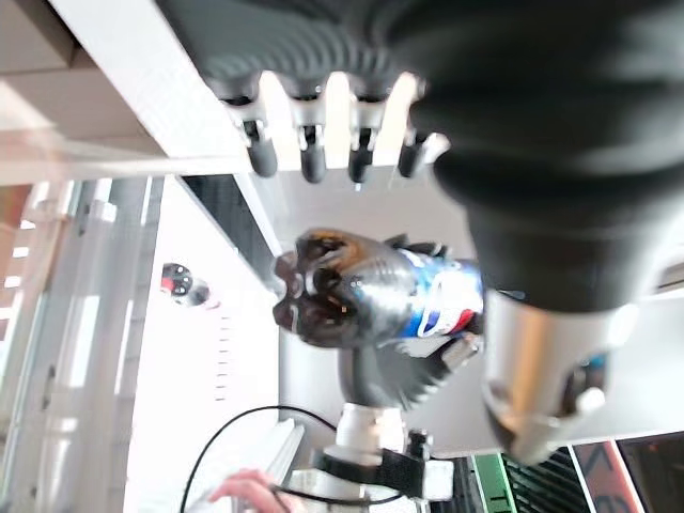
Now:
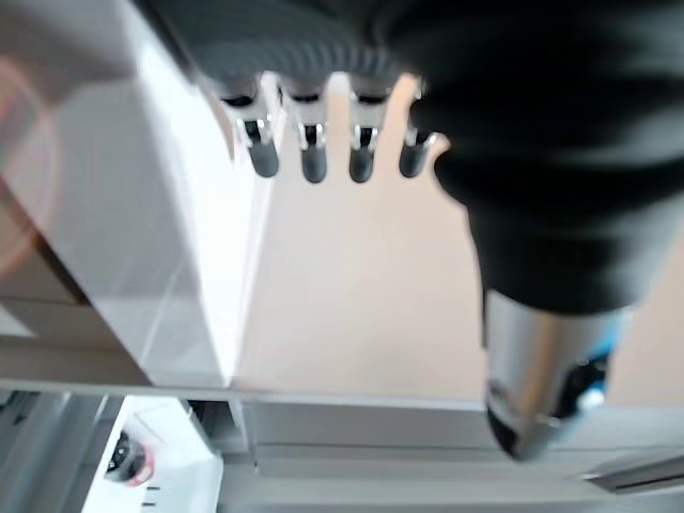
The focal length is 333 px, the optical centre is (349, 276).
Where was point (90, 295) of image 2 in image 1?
[62, 11]
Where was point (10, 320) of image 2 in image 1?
[19, 104]
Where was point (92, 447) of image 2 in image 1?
[149, 245]
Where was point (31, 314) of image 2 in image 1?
[34, 92]
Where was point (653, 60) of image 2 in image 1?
on the gripper
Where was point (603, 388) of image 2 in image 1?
on the gripper
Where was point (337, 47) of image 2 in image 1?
on the gripper
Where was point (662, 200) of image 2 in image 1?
on the gripper
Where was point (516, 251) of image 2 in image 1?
on the gripper
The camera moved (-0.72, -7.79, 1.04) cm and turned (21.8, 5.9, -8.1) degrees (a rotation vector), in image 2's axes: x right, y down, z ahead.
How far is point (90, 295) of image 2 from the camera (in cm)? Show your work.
Match in image 1: (62, 11)
Lens distortion: too large to triangulate
Depth ~ 14.5 cm
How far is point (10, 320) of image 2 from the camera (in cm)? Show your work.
Match in image 1: (19, 104)
Lens distortion: small
With the camera's turn undone = (19, 104) rotated by (-21.8, -5.9, 8.1) degrees = (17, 191)
Parallax in y = 191 - 320 = -129 px
Pixels from centre = 191 - 276 = -85 px
Depth = (focal length * move down - pixels from centre * move ahead) / parallax = (333 * (-7.79) - (-85) * 1.04) / (-129) = (-2594.07 - (-88.4)) / (-129) = -2505.67 / (-129) = 19.4 cm
